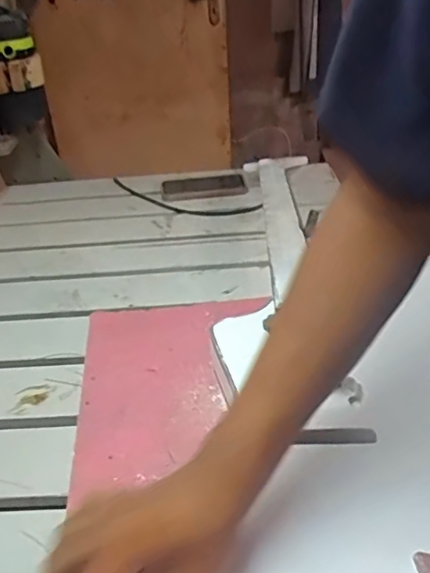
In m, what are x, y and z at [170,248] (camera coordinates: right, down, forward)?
(-0.072, -0.061, 0.905)

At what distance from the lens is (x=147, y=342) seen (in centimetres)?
67.9

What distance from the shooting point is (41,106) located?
105.7 cm

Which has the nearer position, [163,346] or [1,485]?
[1,485]

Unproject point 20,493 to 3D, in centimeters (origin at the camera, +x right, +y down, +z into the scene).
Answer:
(-18.3, 19.6, 50.7)

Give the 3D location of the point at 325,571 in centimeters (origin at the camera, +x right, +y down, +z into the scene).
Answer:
(7.7, 19.8, 37.9)

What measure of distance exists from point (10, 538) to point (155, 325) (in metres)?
0.320

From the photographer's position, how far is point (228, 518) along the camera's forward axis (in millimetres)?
342

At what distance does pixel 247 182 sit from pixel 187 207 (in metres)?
0.137

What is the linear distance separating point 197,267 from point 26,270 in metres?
0.273

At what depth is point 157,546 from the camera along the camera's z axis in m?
0.326

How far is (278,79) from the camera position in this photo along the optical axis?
7.644 feet

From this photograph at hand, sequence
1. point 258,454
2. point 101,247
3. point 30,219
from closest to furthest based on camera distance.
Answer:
point 258,454, point 101,247, point 30,219

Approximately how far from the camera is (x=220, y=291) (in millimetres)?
783

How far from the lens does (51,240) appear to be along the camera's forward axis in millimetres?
943

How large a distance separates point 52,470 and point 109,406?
0.085 metres

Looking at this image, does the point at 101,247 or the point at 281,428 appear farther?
the point at 101,247

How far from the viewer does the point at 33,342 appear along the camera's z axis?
699 millimetres

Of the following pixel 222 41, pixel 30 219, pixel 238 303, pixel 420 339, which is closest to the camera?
pixel 420 339

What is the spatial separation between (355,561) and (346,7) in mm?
2217

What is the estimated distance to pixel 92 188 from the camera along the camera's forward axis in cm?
112.7

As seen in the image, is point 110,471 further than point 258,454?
Yes

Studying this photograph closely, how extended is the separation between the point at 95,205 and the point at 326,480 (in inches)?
29.93
